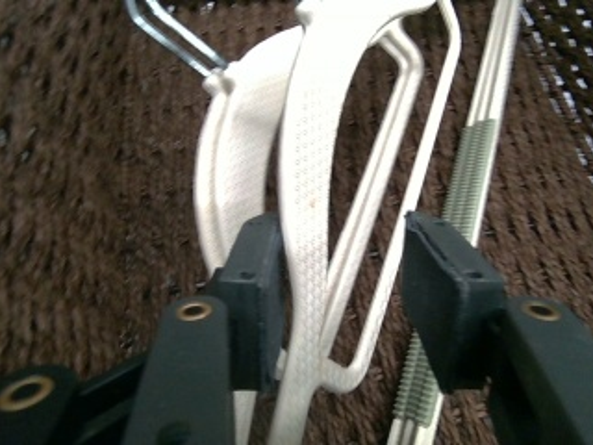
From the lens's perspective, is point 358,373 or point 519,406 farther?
point 358,373

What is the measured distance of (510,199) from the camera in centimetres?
21.1

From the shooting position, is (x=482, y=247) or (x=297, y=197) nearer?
(x=297, y=197)

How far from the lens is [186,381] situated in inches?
2.08

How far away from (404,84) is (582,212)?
0.396 feet

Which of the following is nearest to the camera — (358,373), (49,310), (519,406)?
(519,406)

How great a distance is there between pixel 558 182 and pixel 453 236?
0.553 ft

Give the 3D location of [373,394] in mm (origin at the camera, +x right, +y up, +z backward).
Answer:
(34, -75, -174)

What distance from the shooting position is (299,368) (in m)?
0.096

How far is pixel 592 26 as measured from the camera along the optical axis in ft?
0.701

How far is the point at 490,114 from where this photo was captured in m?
0.221

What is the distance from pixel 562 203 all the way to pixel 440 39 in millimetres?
122

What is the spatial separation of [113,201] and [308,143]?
0.417ft

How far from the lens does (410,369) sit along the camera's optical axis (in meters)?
0.176

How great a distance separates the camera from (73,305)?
5.25 inches

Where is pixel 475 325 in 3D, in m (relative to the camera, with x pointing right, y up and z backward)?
(0.033, -0.019, -0.073)

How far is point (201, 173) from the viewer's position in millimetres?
114
